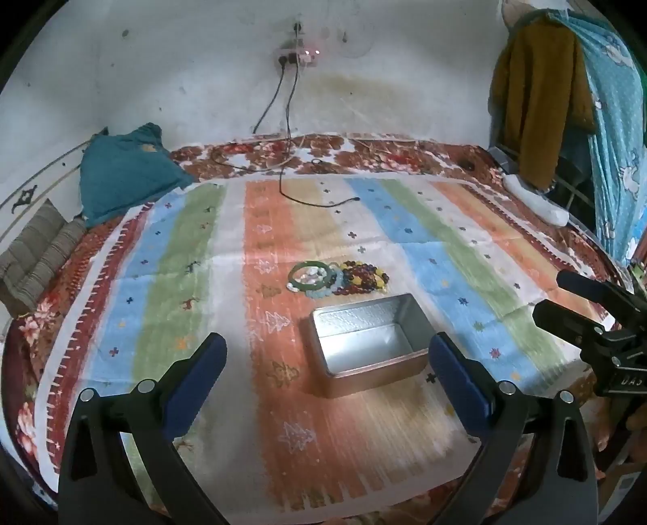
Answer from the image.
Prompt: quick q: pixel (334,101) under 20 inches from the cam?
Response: No

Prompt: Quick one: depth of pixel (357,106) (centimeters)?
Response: 96.4 centimeters

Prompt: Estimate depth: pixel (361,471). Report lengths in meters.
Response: 0.192 meters

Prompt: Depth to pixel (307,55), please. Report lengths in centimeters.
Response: 72.5 centimeters

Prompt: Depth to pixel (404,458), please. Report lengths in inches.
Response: 7.9 inches

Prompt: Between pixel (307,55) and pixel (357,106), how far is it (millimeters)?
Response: 343 millimeters

